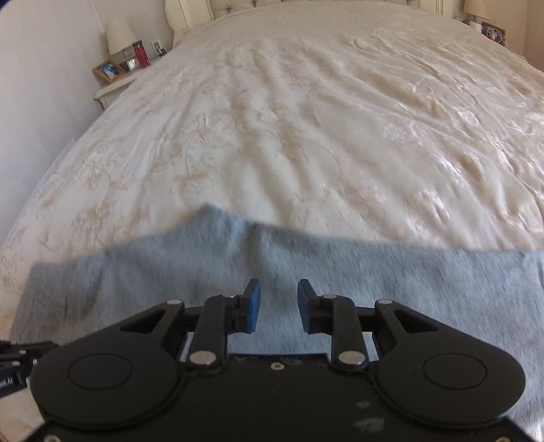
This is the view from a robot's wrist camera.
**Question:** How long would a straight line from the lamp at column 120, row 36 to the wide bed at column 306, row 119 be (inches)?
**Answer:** about 65.9 in

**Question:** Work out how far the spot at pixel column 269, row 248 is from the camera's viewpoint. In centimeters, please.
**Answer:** about 20.4 cm

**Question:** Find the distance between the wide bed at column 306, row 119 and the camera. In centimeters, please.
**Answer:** about 33.9 cm

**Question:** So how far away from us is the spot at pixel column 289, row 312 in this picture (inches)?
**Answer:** about 6.9 in

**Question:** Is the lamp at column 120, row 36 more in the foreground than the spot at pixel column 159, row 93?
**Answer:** no

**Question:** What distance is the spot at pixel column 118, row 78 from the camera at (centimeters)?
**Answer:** about 119.5 cm

